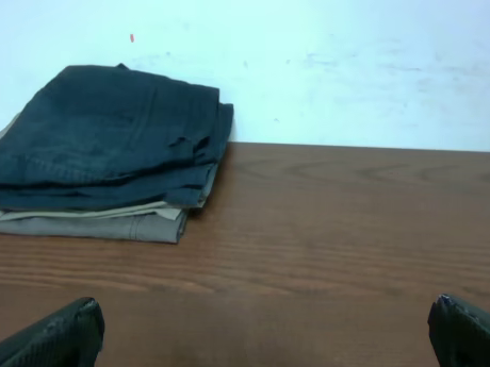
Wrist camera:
**Question:** 30 inches forward along the gripper axis — would that still leave it short of the navy fabric located at <114, 142>?
[A] No
[B] Yes
**Answer:** [A]

**Question:** Does aligning the hand with the navy fabric located at <114, 142> involve moving right?
[A] Yes
[B] No
**Answer:** [B]

